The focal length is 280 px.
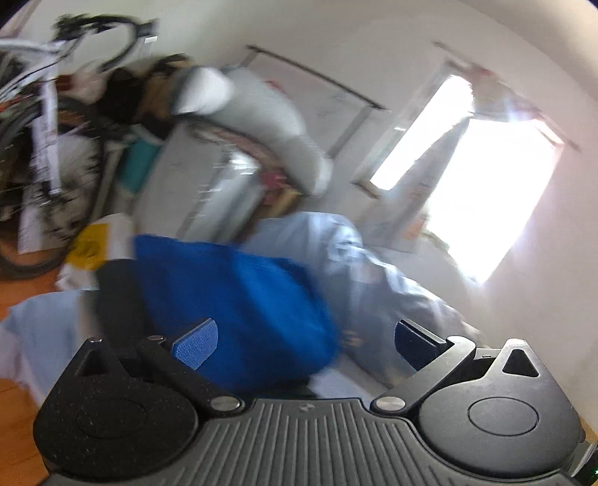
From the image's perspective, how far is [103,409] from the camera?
0.153 feet

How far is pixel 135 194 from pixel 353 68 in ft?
4.855

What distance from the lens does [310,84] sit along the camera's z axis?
1.484 metres

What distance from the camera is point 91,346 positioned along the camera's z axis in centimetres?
7.0

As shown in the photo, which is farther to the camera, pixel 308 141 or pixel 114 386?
pixel 308 141

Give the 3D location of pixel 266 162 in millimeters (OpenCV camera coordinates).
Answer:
(-165, -363, 1071)

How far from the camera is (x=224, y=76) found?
0.882 m

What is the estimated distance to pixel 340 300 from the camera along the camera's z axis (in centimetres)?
82.7

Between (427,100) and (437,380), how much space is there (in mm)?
1749

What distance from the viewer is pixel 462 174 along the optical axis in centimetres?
136.4

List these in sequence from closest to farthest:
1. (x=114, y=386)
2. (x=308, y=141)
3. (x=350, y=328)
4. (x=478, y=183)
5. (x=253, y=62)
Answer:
(x=114, y=386) < (x=350, y=328) < (x=308, y=141) < (x=478, y=183) < (x=253, y=62)

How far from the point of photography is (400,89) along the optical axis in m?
1.415

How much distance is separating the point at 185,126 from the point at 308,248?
0.697 metres

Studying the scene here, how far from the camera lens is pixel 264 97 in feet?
3.261

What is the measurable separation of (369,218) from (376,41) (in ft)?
4.132

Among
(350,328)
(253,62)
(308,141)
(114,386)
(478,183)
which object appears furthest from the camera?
(253,62)

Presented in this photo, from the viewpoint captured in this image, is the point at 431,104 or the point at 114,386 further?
the point at 431,104

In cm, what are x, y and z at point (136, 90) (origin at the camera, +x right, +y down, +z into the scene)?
(-75.8, -72.1, 90.3)

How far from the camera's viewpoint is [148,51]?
991mm

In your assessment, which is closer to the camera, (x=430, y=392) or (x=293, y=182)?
(x=430, y=392)

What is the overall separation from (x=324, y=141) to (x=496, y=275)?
4.056 ft

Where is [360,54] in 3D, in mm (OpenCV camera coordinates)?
(351, -1310, 1468)

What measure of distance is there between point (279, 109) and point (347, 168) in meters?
0.596
